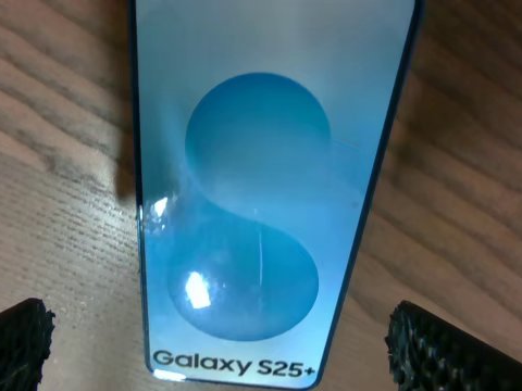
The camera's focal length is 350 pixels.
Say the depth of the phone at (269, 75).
9.6 centimetres
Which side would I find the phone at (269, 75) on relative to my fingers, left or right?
Right
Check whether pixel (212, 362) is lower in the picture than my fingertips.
Yes
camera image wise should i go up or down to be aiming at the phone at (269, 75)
Up
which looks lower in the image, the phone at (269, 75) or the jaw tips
The jaw tips
